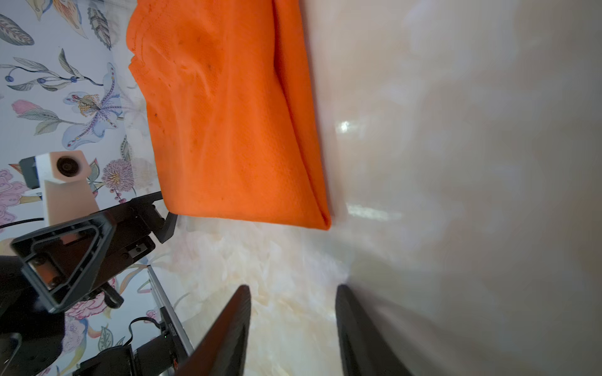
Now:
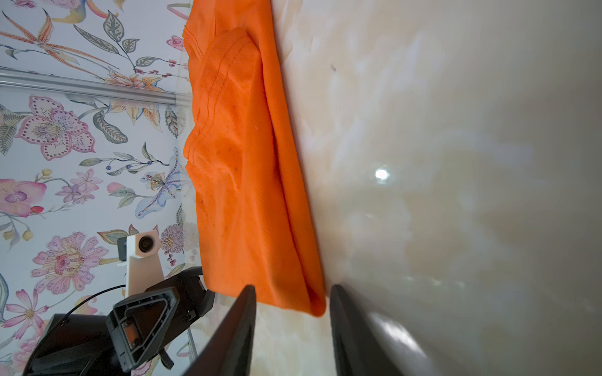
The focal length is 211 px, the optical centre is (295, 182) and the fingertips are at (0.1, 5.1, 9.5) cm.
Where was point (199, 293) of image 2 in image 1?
[158, 220]
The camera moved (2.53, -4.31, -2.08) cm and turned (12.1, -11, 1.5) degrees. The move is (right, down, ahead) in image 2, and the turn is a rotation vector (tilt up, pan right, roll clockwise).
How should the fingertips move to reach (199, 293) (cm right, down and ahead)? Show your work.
Same point in image 1: (158, 220)
Lens distortion: small, but non-square pixels can throw off triangulation
Estimated depth ≈ 29.1 cm
Right of the camera ≈ -13.2 cm
Down from the camera ≈ 14.3 cm
Offset = (right, down, depth) - fingertips = (-13.2, 14.3, 29.1) - (0.1, 5.1, 9.5) = (-13.3, 9.2, 19.6) cm
Between the fingers? no
